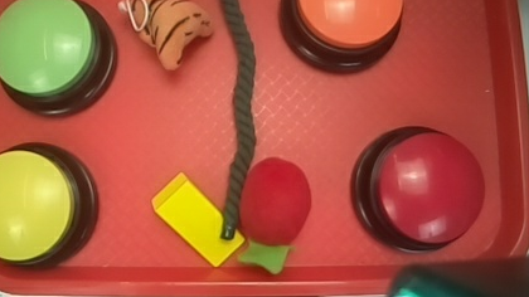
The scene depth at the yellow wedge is 282 mm.
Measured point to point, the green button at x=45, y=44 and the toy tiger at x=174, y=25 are 85 mm apart.
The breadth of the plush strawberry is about 40 mm.
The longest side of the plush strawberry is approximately 69 mm.
